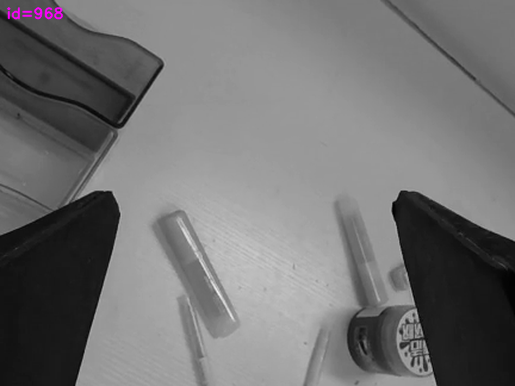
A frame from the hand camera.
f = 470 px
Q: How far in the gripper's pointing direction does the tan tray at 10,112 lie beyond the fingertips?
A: 18.3 centimetres
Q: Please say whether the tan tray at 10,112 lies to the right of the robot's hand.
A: no
